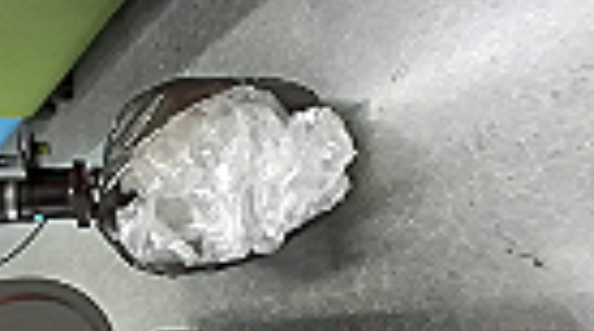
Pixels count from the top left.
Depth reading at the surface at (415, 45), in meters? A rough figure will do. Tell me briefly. The surface at (415, 45) is at a depth of 0.46 metres.
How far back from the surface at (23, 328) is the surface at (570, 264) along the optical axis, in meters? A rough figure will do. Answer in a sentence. The depth of the surface at (570, 264) minus the depth of the surface at (23, 328) comes out to 0.09 metres.
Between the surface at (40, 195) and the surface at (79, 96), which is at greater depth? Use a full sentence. For the surface at (40, 195) versus the surface at (79, 96), the deeper object is the surface at (79, 96).
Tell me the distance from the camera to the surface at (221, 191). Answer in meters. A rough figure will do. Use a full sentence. From the viewpoint of this photo, the surface at (221, 191) is 0.40 metres away.
